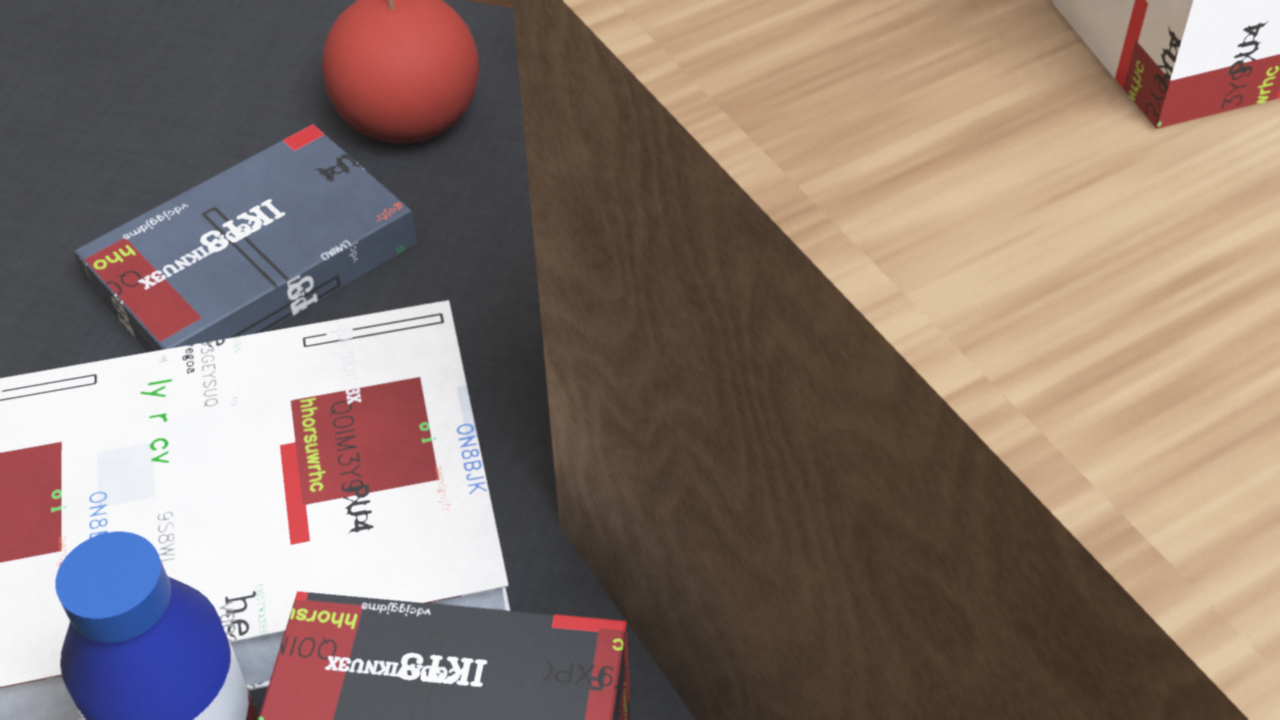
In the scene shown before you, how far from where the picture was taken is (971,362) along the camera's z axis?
339 millimetres

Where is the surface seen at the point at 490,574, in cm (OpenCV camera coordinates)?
(-5.3, 7.6, 58.6)

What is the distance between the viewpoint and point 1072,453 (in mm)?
324

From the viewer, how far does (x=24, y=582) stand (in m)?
0.587

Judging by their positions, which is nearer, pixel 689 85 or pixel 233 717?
pixel 689 85

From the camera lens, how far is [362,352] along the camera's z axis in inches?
25.84

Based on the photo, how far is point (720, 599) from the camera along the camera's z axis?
507 millimetres

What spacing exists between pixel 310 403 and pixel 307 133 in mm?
174

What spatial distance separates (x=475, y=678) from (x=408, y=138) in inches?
13.53

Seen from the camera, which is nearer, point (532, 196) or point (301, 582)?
point (532, 196)

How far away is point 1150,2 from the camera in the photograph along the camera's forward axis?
0.374 metres

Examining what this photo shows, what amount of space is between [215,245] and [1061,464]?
48.0 cm

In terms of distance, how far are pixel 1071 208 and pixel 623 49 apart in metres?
0.116

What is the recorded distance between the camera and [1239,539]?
1.017ft

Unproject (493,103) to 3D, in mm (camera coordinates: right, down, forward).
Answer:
(-72, -126, 807)

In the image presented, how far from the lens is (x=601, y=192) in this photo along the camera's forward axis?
45.3 cm

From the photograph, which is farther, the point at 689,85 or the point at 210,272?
the point at 210,272
